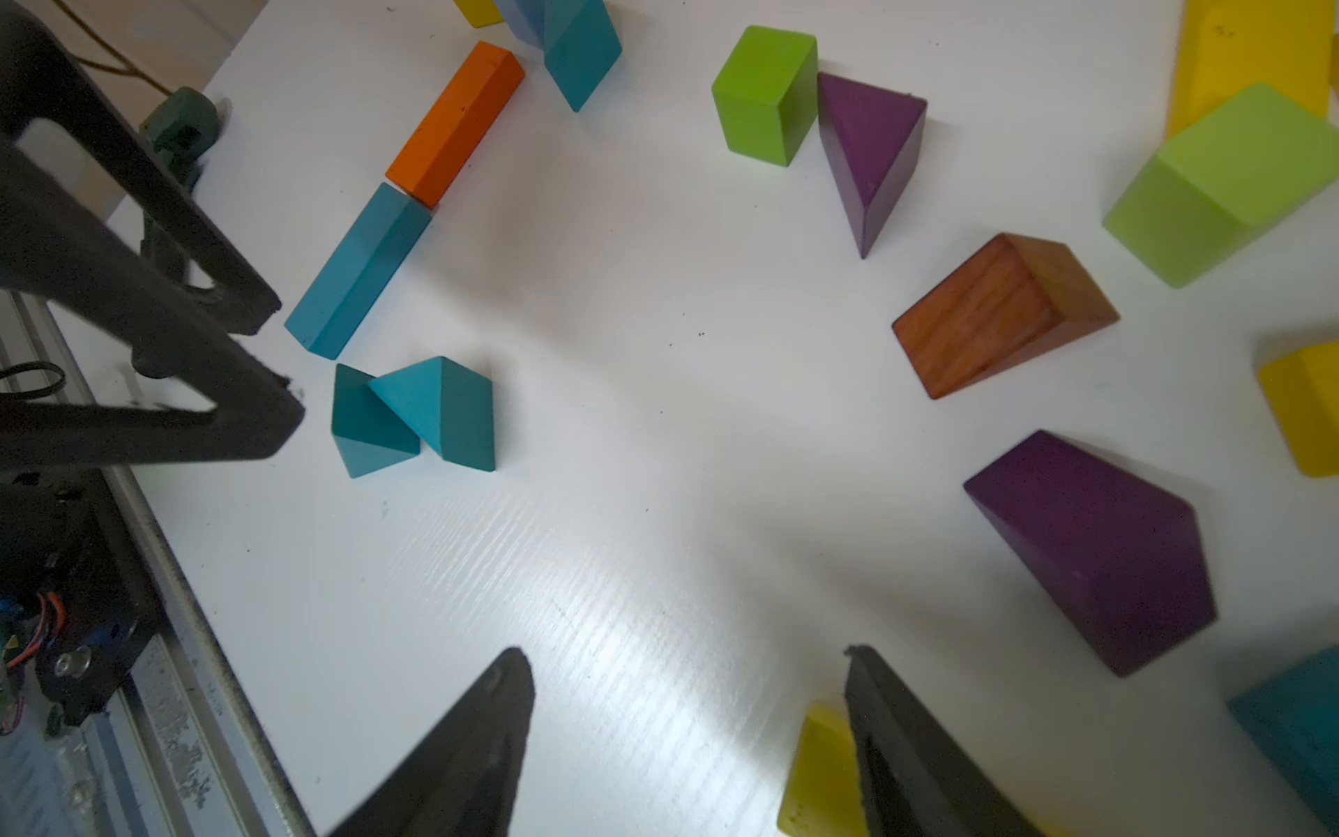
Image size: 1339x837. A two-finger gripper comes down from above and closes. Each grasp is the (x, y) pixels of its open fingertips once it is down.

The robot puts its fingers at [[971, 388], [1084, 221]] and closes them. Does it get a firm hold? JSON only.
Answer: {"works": false, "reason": "slips"}

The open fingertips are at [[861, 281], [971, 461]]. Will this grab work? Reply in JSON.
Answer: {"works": false, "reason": "slips"}

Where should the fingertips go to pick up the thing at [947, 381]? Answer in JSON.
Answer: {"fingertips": [[961, 248], [1054, 392]]}

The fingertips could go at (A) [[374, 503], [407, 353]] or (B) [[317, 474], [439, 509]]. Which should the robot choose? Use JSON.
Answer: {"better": "A", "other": "slips"}

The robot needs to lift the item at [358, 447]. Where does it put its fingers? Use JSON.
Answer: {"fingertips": [[434, 503], [458, 339]]}

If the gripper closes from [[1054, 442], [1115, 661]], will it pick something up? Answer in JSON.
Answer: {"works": false, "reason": "slips"}

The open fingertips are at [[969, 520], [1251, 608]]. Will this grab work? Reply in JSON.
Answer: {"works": false, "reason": "slips"}

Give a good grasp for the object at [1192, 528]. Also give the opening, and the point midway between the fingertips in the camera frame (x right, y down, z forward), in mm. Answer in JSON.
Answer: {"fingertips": [[999, 599], [1170, 488]], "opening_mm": 53, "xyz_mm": [111, 35, 130]}

